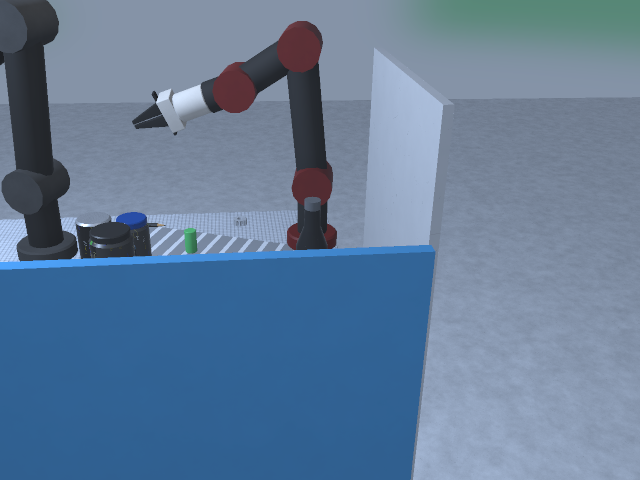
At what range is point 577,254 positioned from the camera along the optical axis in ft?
10.455

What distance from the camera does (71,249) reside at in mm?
1469

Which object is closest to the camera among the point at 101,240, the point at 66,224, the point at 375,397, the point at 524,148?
the point at 375,397

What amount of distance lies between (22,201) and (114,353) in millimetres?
692

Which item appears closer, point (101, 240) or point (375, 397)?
point (375, 397)

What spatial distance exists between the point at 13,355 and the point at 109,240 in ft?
1.424

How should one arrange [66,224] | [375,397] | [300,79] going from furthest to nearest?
1. [66,224]
2. [300,79]
3. [375,397]

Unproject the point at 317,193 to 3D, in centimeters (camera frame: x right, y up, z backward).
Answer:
(-0.6, 10.4, -146.7)

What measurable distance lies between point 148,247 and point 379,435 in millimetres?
697

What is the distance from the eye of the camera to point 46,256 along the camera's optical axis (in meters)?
1.429

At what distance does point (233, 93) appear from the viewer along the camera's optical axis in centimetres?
138.5

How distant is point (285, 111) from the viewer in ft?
17.991

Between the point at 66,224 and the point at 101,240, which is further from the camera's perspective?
the point at 66,224

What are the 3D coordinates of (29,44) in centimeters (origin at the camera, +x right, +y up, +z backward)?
(-55.1, 37.1, -124.9)

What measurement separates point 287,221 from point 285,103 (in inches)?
165.35

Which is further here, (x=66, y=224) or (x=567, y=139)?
(x=567, y=139)

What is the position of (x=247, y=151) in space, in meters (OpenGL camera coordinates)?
(-0.496, 0.606, -4.506)

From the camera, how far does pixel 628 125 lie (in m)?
5.323

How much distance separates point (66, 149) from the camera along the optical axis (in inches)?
175.58

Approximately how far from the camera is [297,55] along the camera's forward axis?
4.393 feet

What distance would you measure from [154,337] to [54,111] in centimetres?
502.5

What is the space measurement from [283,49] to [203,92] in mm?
201

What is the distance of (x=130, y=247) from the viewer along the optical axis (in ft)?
4.150
